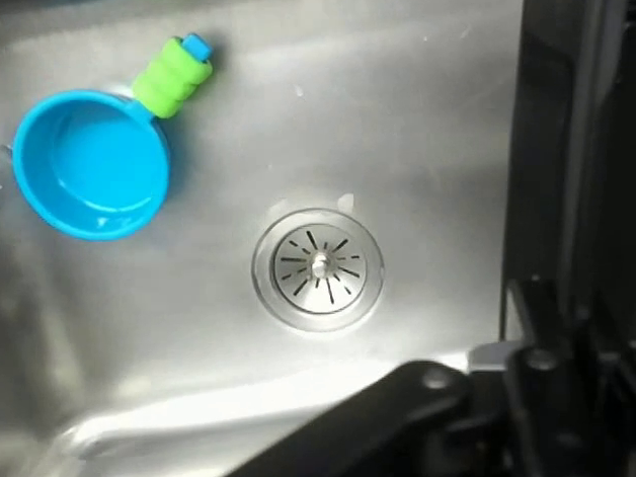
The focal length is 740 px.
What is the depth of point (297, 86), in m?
0.61
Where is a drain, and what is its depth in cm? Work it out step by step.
Position in the image: (316, 271)
Edge pixels: (253, 270), (382, 270)
Size in pixels = 382 - 253 = 129 px
Actual size ≈ 11.4 cm
Distance = focal length · actual size / size in pixels = 740 · 11.4 / 129 = 65.4 cm
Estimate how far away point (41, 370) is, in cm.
66.5
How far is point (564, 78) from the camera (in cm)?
15.7
